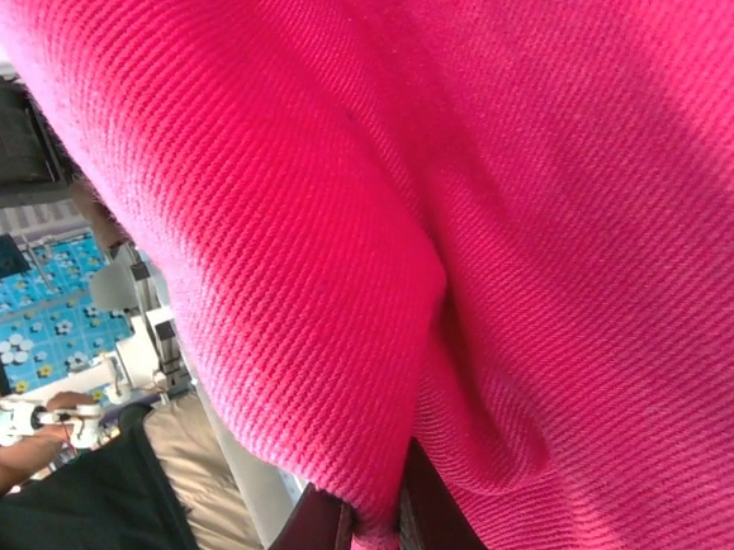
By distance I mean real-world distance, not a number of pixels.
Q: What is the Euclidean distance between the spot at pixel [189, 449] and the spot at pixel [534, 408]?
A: About 100.3 centimetres.
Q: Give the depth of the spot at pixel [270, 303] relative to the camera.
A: About 7.0 centimetres.
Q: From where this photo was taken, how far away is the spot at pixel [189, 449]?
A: About 96.5 centimetres.
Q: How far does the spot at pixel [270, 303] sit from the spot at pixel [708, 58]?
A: About 6.6 centimetres.
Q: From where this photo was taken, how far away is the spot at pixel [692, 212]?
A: About 7.0 centimetres.
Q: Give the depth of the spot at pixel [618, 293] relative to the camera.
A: About 8.0 centimetres.
